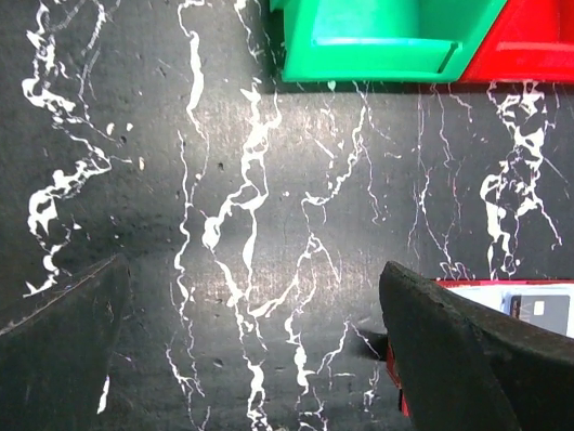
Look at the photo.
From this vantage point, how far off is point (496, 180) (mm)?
About 338 mm from the camera.

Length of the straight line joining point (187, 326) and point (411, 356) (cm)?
19.3 cm

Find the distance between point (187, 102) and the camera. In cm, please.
27.0 cm, roughly.

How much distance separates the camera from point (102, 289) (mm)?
About 122 mm.

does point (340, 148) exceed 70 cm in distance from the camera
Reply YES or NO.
NO

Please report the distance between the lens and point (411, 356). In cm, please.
Around 12.1 cm.

